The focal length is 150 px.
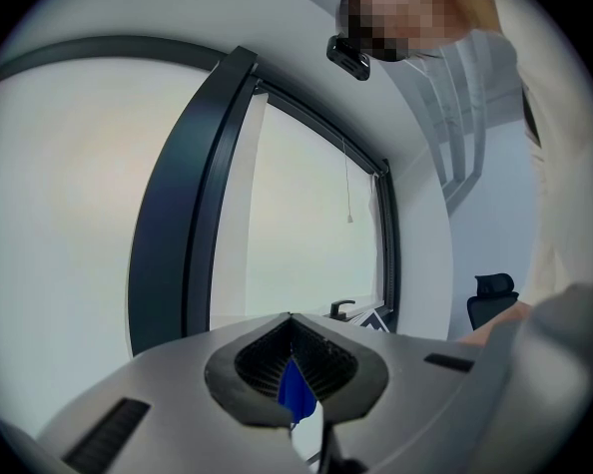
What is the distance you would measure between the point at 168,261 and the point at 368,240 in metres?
0.755

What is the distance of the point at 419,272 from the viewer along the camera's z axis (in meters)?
0.614

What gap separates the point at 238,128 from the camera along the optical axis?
0.926ft

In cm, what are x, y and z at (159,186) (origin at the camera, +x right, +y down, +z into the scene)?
(-20.0, -7.6, 16.6)

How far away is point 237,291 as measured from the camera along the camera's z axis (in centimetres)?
32.1

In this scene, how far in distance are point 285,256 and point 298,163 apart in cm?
32.2

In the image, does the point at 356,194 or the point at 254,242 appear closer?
the point at 254,242

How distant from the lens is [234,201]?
342 mm

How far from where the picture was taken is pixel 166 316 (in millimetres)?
152

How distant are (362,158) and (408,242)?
1.596ft

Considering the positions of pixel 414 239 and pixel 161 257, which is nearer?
pixel 161 257

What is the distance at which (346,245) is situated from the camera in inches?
23.09

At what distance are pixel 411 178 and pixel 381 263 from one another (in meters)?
0.503

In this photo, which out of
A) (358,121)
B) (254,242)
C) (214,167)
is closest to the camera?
(214,167)

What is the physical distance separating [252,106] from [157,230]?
0.487 metres

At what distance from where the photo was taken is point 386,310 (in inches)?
24.67

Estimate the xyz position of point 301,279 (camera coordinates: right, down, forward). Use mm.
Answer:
(17, 128, 439)

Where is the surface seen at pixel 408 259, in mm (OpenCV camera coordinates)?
(571, 116, 667)

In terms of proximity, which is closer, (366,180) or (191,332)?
(191,332)

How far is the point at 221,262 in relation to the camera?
0.308 m

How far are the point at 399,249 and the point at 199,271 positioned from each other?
857mm

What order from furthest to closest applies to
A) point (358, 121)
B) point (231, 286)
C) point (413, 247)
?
point (413, 247)
point (358, 121)
point (231, 286)

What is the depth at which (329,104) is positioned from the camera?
51.8cm
